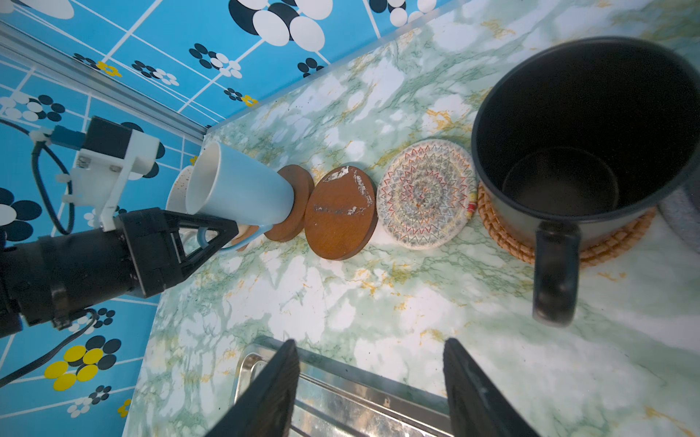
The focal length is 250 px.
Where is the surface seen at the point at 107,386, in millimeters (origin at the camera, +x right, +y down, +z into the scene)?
(-564, 350, 526)

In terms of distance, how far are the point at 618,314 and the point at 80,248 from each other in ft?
1.249

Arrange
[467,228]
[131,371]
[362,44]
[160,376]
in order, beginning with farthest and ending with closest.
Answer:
1. [131,371]
2. [160,376]
3. [362,44]
4. [467,228]

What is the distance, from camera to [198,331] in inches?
16.56

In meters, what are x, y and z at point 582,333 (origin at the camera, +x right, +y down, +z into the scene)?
(0.141, 0.076, 0.162)

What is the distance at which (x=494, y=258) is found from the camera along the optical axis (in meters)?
0.201

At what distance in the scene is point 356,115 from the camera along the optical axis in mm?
334

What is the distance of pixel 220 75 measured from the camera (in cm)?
49.5

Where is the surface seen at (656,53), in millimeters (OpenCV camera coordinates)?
(114, -59, 97)

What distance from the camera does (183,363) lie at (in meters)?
0.421

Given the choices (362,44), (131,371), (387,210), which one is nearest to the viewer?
(387,210)

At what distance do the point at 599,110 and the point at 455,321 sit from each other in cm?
16.6

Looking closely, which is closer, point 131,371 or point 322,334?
point 322,334

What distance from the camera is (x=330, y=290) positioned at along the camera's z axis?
0.933 feet

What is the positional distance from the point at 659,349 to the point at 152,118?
89.9cm

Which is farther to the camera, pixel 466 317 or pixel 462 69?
pixel 462 69

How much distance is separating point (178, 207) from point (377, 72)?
34.9 centimetres

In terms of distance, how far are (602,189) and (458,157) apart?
0.105 meters

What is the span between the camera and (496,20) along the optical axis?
0.834 ft

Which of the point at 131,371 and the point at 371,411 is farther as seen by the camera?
the point at 131,371

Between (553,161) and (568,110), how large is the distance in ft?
0.156

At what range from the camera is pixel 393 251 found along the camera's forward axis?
253 millimetres

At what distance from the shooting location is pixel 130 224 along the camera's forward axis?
0.626ft
